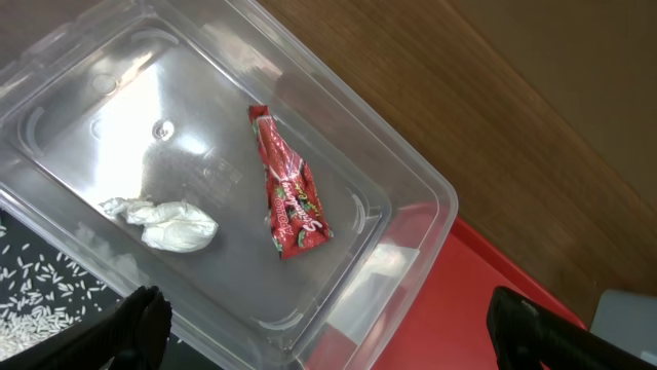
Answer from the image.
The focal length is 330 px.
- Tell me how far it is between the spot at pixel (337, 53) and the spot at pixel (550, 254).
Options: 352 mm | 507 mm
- 352 mm
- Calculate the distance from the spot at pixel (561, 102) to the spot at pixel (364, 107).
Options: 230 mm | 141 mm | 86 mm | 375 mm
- 375 mm
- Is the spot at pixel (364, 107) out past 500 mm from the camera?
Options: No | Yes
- No
